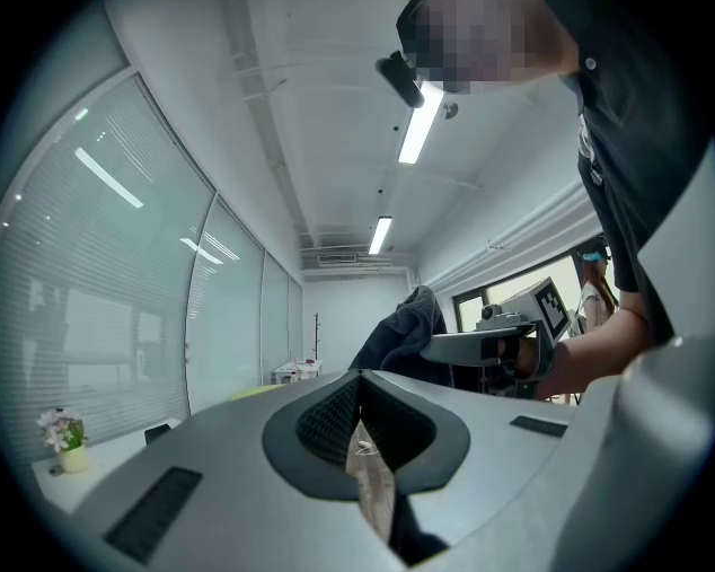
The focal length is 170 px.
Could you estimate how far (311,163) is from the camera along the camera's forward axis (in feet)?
6.468

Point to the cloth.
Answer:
(403,330)

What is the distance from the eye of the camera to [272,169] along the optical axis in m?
2.016

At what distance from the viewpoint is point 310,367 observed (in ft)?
7.065

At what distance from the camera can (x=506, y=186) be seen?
156.3 centimetres

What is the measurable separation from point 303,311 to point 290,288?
915 millimetres

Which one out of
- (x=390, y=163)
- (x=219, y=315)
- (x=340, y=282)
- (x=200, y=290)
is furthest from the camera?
(x=340, y=282)

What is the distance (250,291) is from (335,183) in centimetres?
191.1

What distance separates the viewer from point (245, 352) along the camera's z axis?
4.643 ft

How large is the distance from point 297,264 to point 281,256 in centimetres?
83.5

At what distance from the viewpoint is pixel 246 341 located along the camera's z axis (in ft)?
4.787

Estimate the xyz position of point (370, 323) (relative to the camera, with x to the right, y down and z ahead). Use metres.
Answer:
(0.289, 0.834, 3.750)

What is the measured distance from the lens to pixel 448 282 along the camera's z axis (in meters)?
2.887

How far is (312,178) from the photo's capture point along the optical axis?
2.210 meters

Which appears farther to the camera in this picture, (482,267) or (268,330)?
(482,267)

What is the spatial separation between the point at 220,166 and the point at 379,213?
2434 mm

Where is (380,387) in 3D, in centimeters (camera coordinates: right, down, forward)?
(1.2, 5.4, 8.3)

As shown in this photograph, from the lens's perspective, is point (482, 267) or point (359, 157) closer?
point (359, 157)
